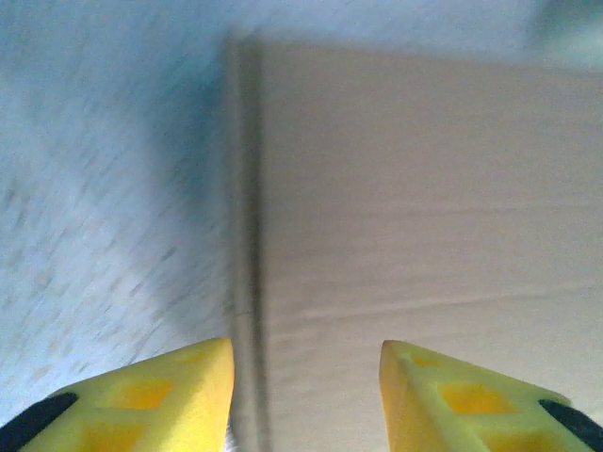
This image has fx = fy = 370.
the spot at pixel <558, 39> depth value: 347 mm
the spot at pixel <113, 98> depth value: 141 mm
farther object (the spot at pixel <501, 49> | the spot at pixel <47, 200>): the spot at pixel <501, 49>
nearer item, the spot at pixel <7, 119> vs the spot at pixel <131, 284>: the spot at pixel <7, 119>
the spot at pixel <70, 161> distance from lens: 134 mm
